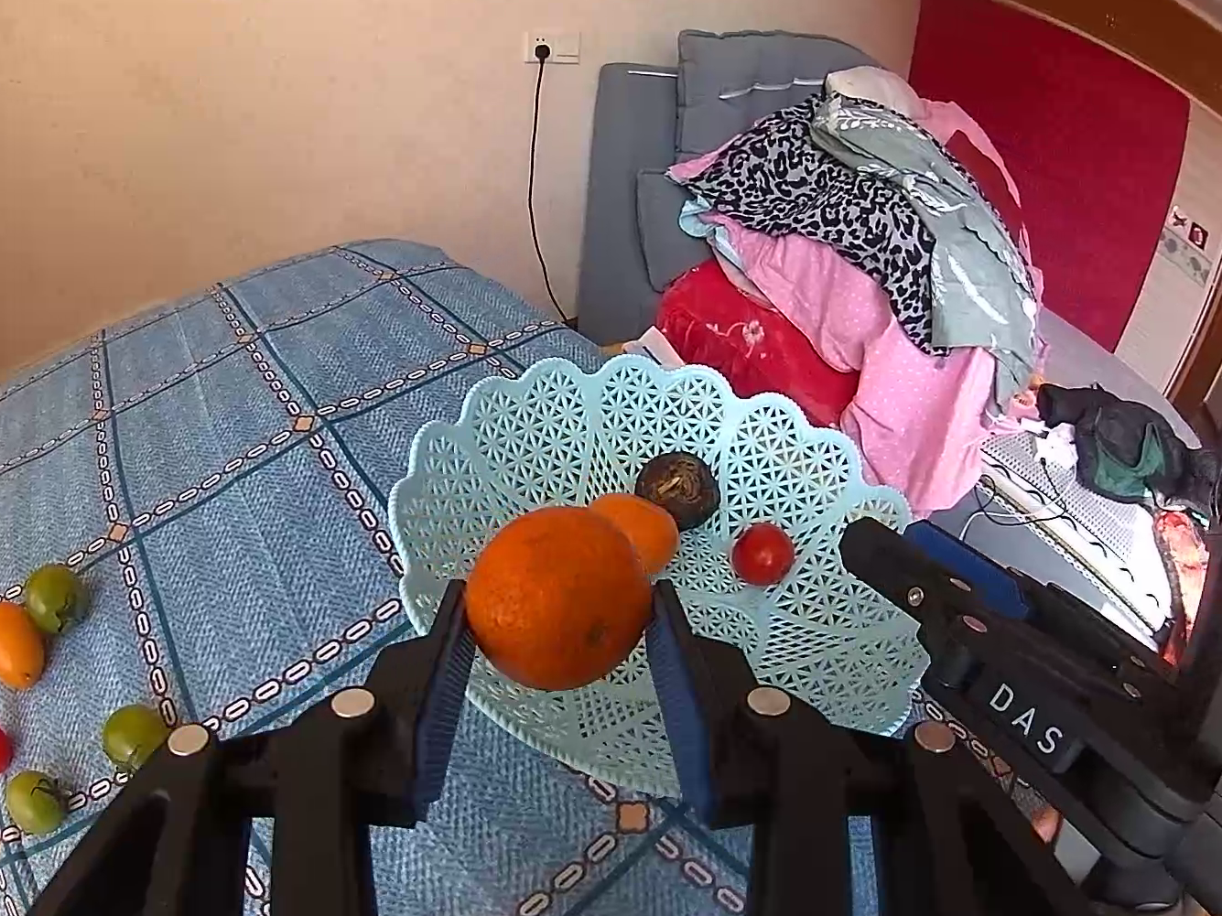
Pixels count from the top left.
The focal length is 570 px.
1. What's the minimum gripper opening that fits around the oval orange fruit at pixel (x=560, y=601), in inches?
1.4in
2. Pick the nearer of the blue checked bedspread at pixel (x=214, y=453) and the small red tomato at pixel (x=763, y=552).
The small red tomato
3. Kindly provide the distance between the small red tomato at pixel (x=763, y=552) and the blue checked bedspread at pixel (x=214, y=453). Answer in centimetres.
29.1cm
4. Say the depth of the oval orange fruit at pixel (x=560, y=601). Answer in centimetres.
10.0cm
